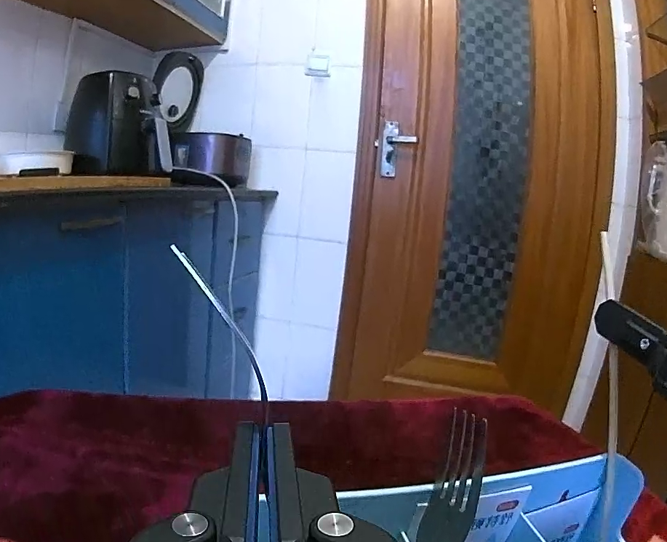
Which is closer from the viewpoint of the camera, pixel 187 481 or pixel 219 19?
pixel 187 481

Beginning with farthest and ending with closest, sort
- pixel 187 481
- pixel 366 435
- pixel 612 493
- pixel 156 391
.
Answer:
pixel 156 391, pixel 366 435, pixel 187 481, pixel 612 493

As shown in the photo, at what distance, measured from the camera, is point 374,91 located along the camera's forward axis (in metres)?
1.373

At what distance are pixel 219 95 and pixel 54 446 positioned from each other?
1.429 meters

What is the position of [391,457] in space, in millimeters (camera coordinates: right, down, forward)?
(53, 157, 358)

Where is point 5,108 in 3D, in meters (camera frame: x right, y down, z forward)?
(-0.816, -0.453, 0.877)

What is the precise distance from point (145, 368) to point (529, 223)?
1.197m

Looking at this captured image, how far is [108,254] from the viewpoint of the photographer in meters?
0.711

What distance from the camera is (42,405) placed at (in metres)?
0.331

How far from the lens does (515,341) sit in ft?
4.637

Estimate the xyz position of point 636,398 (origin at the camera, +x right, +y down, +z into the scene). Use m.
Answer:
(0.837, 0.309, 0.982)

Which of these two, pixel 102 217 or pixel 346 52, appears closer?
pixel 102 217

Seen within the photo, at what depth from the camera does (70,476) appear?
0.253 meters

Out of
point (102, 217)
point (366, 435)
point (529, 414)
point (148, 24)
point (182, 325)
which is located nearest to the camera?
point (366, 435)

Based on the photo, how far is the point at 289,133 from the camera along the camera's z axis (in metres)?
1.461

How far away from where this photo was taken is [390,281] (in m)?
1.450

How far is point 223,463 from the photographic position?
31.6 centimetres

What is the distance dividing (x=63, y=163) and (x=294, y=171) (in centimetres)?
78.2

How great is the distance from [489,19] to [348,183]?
766 millimetres

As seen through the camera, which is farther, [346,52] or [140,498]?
[346,52]

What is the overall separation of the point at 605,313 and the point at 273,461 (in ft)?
0.604

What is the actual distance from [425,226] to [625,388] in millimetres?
793

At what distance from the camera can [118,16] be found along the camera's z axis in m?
1.071
